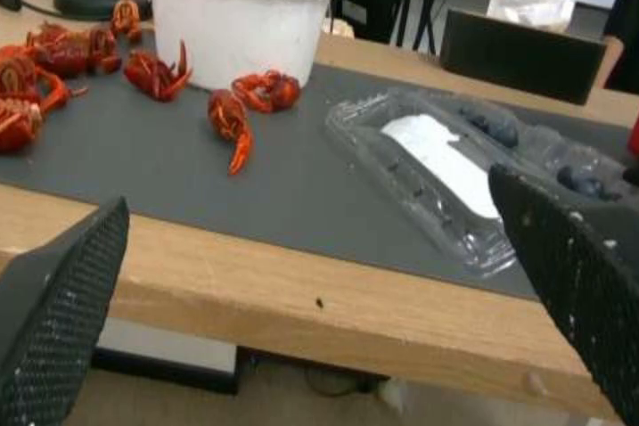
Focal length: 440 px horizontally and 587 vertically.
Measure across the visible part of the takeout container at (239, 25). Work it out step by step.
Physical size ~ 17.9 cm
Opposite edges: (154, 15), (318, 35)
Size in pixels = sqrt((318 - 154)**2 + (35 - 15)**2) = 165 px
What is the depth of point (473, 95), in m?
0.633
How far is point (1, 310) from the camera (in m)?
0.077
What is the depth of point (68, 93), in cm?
38.4
